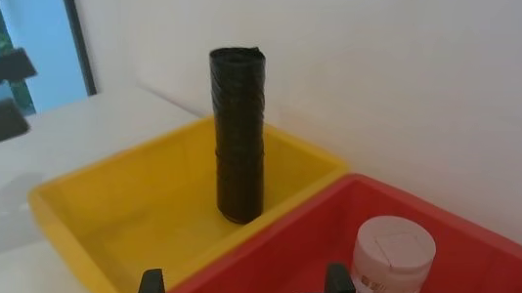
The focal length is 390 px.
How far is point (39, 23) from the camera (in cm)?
101.0
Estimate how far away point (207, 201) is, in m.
0.42
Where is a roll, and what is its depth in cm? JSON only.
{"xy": [239, 138], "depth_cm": 32.2}
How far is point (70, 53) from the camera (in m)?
0.89
